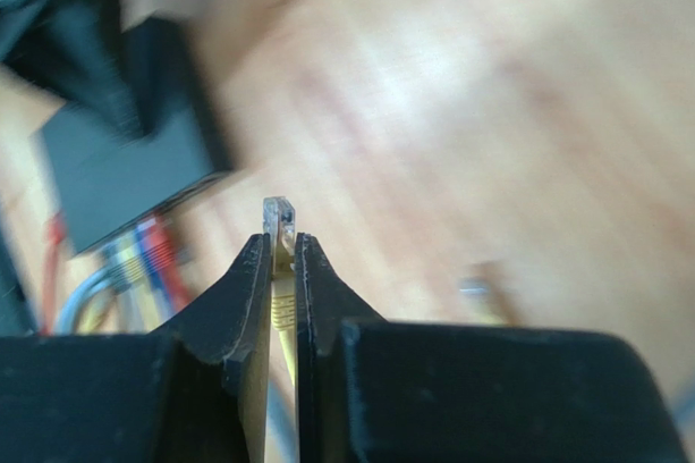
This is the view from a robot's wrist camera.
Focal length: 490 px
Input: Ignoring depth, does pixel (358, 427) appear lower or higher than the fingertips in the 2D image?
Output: lower
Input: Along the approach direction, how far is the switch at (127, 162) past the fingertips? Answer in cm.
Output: 12.2
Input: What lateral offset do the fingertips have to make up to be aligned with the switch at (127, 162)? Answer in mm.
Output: 95 to the left
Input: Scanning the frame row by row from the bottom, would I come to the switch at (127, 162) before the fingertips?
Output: no
